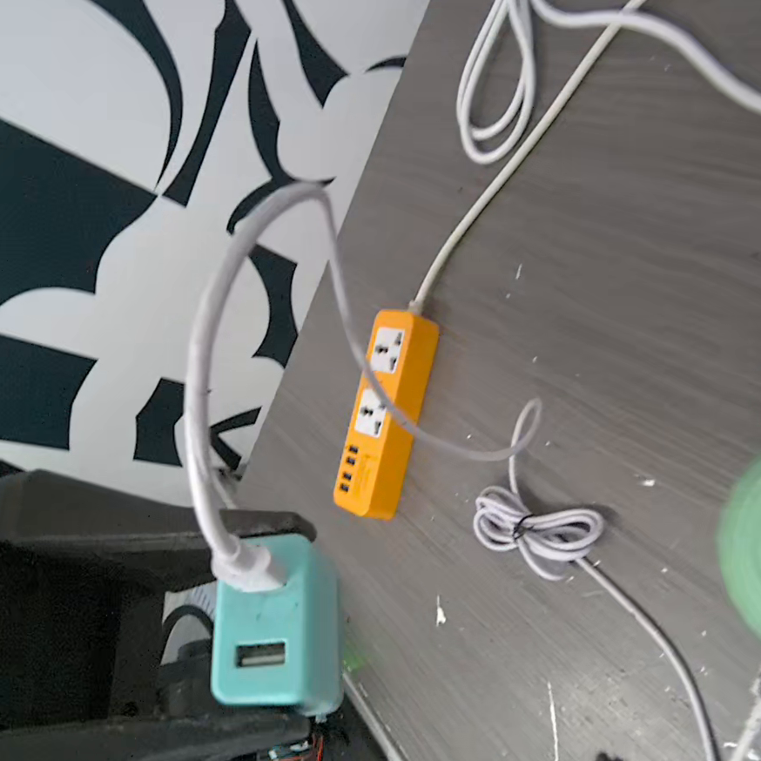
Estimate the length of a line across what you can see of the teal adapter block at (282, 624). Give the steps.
Real size ≈ 3.3 cm
Opposite edges: (215, 624), (341, 624)
Apparent size = 341 − 215 = 126 px
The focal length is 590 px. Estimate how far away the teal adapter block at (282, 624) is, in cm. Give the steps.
Distance = focal length × real size / apparent size = 590 × 3.3 / 126 = 15.5 cm
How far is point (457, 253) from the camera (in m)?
0.482
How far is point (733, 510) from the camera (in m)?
0.212
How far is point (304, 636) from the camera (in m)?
0.147
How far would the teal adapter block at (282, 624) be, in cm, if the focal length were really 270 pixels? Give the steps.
Distance = focal length × real size / apparent size = 270 × 3.3 / 126 = 7.1 cm
